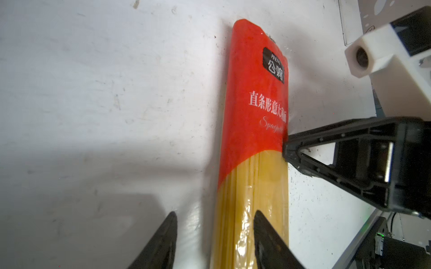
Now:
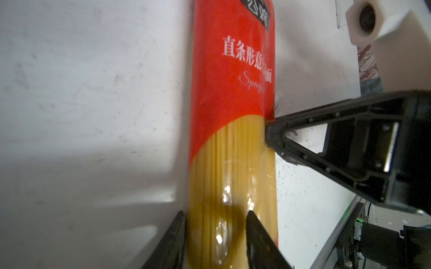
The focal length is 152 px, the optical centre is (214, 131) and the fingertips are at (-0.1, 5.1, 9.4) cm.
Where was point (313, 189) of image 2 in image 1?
[326, 197]
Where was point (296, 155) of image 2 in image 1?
[310, 168]
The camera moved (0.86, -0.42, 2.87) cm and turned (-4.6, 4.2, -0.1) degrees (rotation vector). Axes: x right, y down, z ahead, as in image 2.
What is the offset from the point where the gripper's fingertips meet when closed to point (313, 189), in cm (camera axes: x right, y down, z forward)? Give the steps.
In image 1: (326, 197)
Lens distortion: small
With the camera's turn undone = (326, 197) rotated by (4.6, -4.2, 0.1) degrees = (307, 180)
Disparity in y = 180 - 189 = -9 px, too small to triangulate
Depth: about 22.5 cm
Right of the camera: about 14.7 cm
Down from the camera: about 8.1 cm
Offset = (right, down, depth) - fingertips = (14.7, 8.1, 22.5) - (-0.1, 5.1, 9.4) = (14.8, 3.0, 13.1) cm
Would closing now pinch that exact spot? no
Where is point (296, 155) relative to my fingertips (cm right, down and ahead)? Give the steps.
In image 1: (310, 168)
Lens distortion: small
With the camera's turn undone = (310, 168) rotated by (4.6, -4.2, 0.1) degrees = (294, 154)
Disparity in x = 294 - 296 = -2 px, too small to triangulate
Depth: about 11.4 cm
Right of the camera = (x - centre x) * depth / focal length = (296 - 214) * 11.4 / 152 = 6.2 cm
Down from the camera = (y - centre y) * depth / focal length = (155 - 131) * 11.4 / 152 = 1.8 cm
Offset = (right, down, depth) - fingertips = (6.2, 1.8, 11.4) - (-0.1, 5.1, 9.4) = (6.3, -3.3, 2.0) cm
Would closing now pinch that exact spot? no
